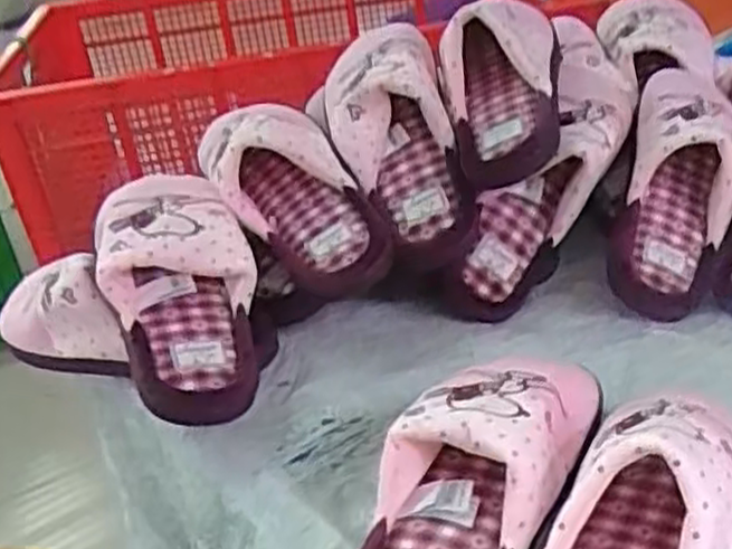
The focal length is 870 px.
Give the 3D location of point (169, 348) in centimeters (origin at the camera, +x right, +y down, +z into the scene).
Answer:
(-12.6, 4.7, 56.8)

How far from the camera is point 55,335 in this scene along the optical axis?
0.642 meters

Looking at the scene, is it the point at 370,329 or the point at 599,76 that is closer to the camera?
the point at 370,329

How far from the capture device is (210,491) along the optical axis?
0.554 meters

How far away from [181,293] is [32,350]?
14.0 cm

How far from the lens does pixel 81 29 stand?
173.7 cm

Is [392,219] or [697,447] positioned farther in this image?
[392,219]

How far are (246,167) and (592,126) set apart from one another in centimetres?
26.8

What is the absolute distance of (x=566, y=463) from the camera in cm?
47.1

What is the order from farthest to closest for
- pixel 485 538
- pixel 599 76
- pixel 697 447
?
pixel 599 76, pixel 485 538, pixel 697 447

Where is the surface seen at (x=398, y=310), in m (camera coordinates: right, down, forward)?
(0.025, 0.028, 0.679)

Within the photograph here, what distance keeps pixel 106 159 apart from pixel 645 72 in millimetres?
895

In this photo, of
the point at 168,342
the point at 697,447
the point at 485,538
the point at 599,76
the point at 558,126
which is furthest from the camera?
the point at 599,76

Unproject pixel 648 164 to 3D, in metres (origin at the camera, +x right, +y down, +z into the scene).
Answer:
(0.221, -0.086, 0.671)

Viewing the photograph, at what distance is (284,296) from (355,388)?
98mm

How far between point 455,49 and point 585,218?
0.177 m

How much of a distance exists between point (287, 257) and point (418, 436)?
9.16 inches

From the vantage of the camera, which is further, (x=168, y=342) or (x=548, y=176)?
(x=548, y=176)

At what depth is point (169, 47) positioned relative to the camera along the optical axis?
1.855 metres

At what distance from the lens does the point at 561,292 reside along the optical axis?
690mm

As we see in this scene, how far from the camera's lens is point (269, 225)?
2.172ft

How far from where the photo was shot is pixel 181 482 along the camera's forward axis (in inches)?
22.81

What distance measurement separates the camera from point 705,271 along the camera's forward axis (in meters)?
0.651
